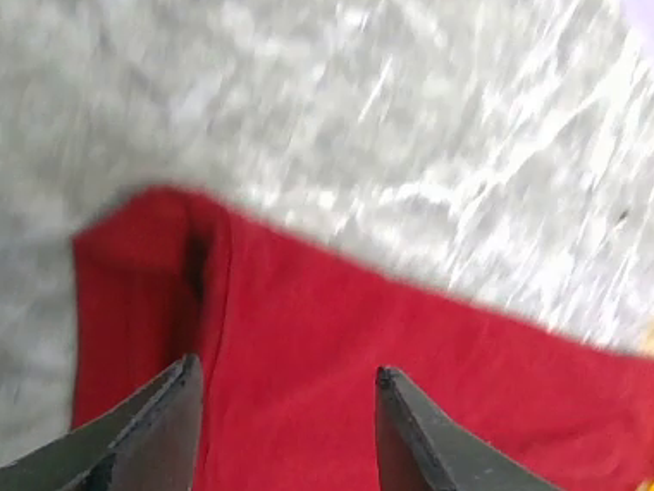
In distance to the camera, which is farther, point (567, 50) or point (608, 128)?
point (608, 128)

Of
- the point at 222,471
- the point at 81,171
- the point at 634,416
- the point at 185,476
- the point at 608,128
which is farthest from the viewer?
the point at 634,416

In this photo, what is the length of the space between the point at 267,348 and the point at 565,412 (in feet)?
0.967

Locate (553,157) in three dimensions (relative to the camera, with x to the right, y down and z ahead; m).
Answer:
(0.127, -0.049, 0.384)

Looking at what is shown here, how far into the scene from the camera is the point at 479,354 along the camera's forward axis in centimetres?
36.5

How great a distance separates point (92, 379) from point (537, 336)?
286 millimetres

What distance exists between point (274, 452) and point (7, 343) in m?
0.116

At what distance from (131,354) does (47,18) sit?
10.0cm

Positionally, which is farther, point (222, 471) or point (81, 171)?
point (222, 471)

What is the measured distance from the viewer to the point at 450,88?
0.303 metres

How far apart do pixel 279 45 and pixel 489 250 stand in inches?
6.99

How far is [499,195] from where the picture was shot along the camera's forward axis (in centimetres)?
35.4

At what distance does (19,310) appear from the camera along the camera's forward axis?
188 millimetres

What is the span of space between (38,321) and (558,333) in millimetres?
333

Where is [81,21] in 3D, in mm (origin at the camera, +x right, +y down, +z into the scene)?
(-66, -60, 183)

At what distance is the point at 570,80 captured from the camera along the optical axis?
1.233ft

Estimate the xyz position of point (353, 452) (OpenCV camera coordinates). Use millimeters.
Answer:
(12, 95, 303)

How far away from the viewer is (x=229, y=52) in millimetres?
218

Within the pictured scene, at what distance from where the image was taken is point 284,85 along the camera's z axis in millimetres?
237

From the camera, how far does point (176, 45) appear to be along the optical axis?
0.205 meters

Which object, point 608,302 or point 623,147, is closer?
point 623,147

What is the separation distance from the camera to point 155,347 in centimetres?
21.6

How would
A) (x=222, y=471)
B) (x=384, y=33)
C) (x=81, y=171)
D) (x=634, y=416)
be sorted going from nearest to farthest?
1. (x=81, y=171)
2. (x=222, y=471)
3. (x=384, y=33)
4. (x=634, y=416)
